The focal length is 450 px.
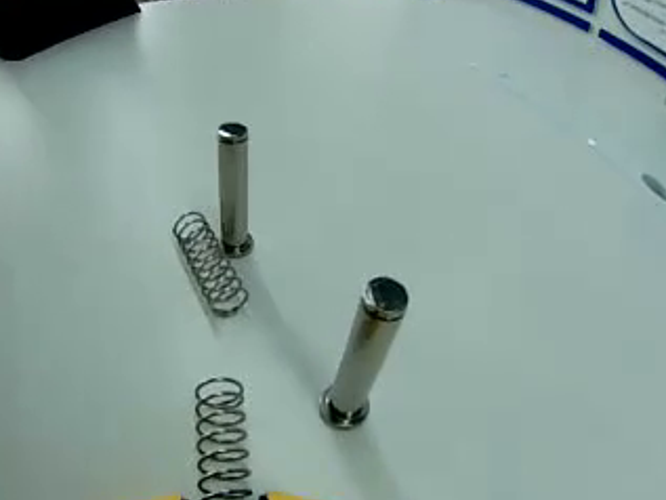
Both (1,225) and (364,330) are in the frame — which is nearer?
(364,330)

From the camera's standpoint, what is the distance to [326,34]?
0.48 m

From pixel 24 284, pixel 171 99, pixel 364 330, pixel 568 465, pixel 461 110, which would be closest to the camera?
pixel 364 330

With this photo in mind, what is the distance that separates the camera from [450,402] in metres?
0.15

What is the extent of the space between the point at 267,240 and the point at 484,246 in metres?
0.11

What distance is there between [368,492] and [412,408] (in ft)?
0.12

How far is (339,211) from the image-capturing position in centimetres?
22.3

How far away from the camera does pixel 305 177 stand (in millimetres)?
243

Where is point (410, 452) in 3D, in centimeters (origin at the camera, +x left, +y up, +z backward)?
(-2.8, -6.5, -13.4)

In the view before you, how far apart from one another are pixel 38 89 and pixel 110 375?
0.33m

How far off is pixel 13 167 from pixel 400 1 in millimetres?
771

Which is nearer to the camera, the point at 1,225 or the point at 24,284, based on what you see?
the point at 24,284

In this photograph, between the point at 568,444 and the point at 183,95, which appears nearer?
the point at 568,444

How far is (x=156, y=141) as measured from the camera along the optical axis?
256 mm

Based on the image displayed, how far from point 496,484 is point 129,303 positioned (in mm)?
154

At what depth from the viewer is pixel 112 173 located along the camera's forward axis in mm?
227

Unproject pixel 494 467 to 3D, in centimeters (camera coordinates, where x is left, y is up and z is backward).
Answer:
(-6.0, -7.1, -13.3)

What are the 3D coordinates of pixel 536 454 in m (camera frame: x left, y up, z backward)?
(-0.079, -0.070, -0.138)

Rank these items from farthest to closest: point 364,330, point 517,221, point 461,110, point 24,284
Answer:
point 461,110 > point 517,221 > point 24,284 > point 364,330

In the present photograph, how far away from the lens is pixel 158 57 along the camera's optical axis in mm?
384

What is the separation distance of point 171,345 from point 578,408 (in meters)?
0.17

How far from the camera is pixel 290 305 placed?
0.17m

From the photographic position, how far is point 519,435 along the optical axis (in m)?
0.14
